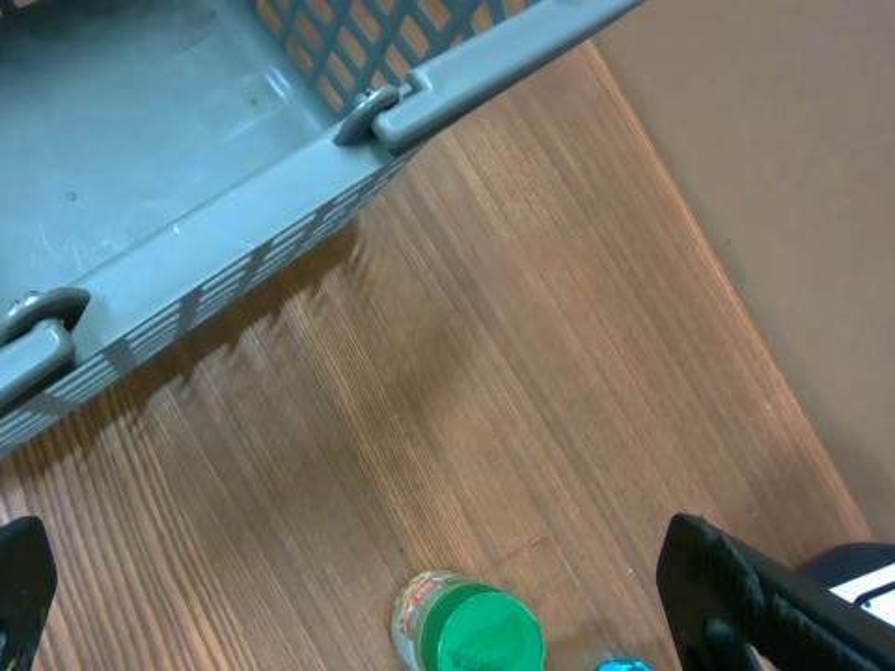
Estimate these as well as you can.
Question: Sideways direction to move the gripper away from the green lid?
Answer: left

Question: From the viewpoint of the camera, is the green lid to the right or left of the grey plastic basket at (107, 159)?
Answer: right

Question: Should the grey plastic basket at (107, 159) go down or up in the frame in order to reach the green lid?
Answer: down

